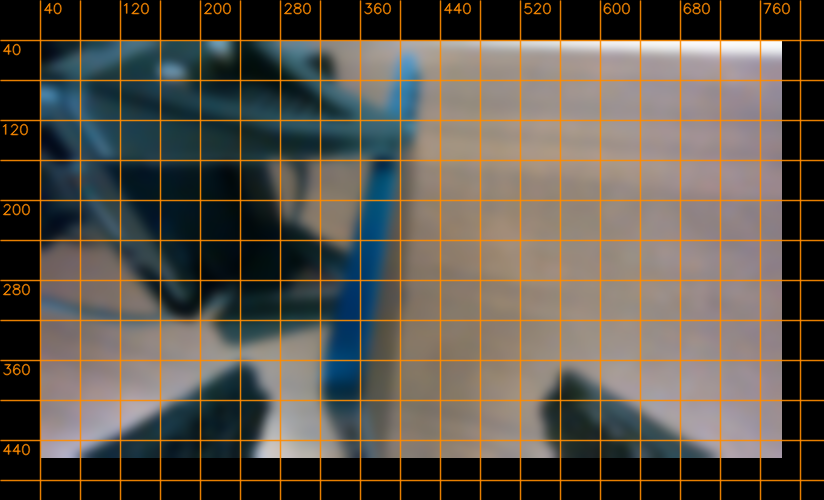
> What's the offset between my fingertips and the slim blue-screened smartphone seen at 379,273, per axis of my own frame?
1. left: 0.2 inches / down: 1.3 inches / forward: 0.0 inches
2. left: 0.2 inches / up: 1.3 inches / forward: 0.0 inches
2.
